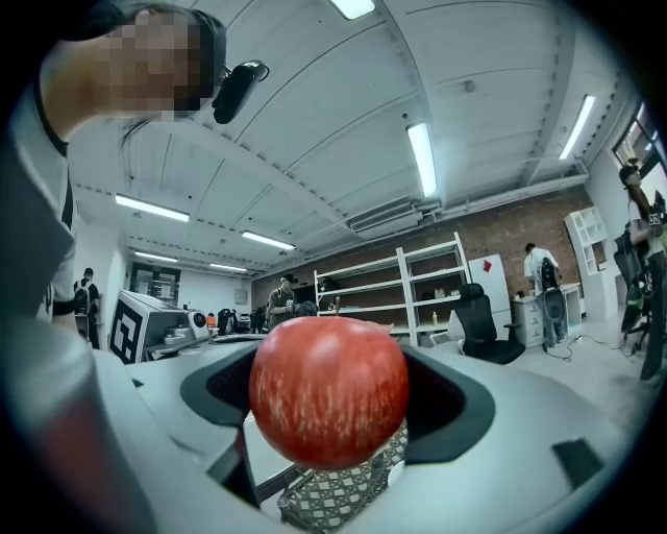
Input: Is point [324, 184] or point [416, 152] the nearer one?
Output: Point [416, 152].
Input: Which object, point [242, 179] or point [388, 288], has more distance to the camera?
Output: Point [388, 288].
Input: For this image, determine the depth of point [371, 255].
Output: About 3.10 m.
